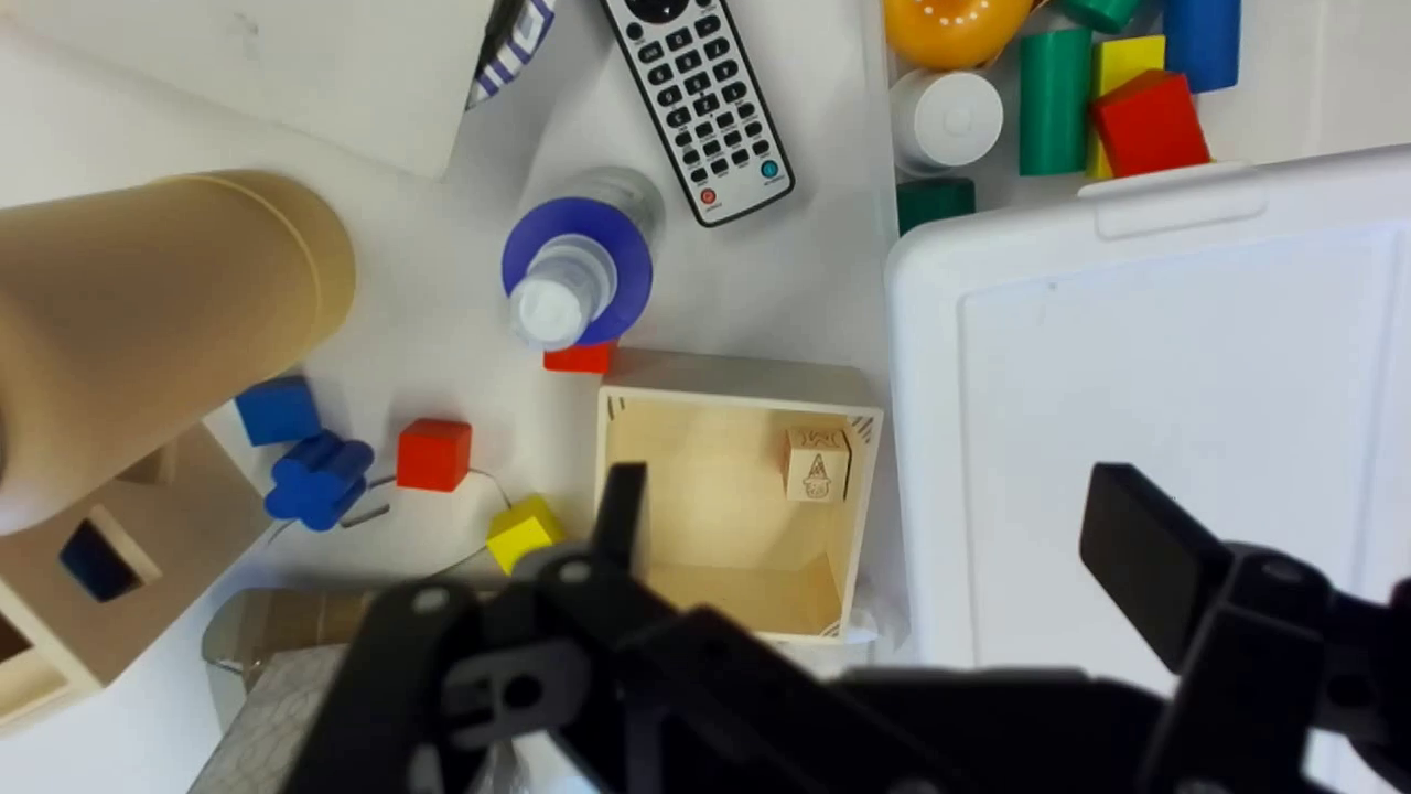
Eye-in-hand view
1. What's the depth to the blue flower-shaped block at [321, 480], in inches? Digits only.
15.6
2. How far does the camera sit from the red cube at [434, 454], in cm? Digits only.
40.5
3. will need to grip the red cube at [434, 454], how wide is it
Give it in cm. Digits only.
3.6
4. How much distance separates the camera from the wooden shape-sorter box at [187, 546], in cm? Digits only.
38.0
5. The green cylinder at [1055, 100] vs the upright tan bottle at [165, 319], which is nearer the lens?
upright tan bottle
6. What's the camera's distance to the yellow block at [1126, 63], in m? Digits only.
0.354
